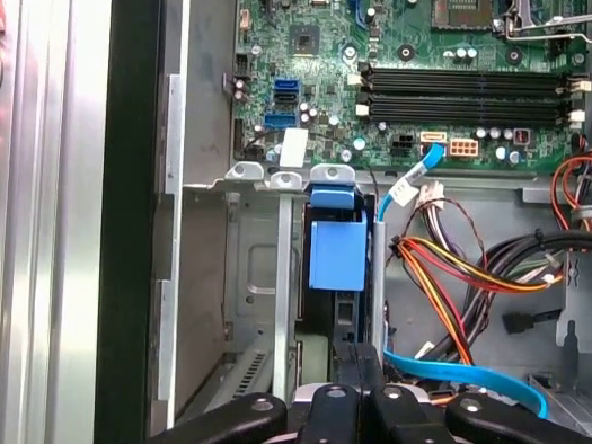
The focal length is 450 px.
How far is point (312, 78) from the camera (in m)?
0.32
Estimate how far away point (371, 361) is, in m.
0.14
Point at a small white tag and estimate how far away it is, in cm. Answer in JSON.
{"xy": [296, 136], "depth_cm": 26.1}
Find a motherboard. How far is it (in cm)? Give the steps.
Pixel: (382, 43)
Opposite edges: (237, 35), (587, 44)
Size in pixels = sqrt((587 - 237)^2 + (44 - 35)^2) = 350 px
True size: about 24.7 cm
Depth = focal length * true size / size in pixels = 450 * 24.7 / 350 = 31.8 cm
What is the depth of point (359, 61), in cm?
31.7
